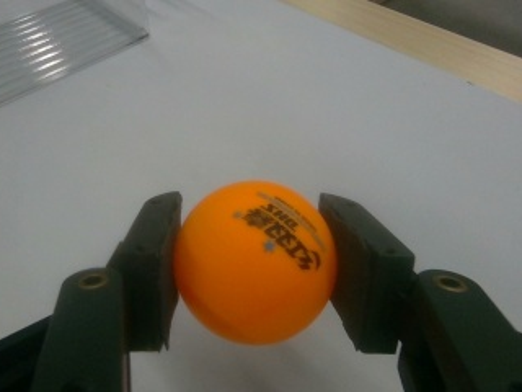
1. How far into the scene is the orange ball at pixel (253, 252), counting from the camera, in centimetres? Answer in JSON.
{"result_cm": 6.7}
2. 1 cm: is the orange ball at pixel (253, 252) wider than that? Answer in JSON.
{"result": true}
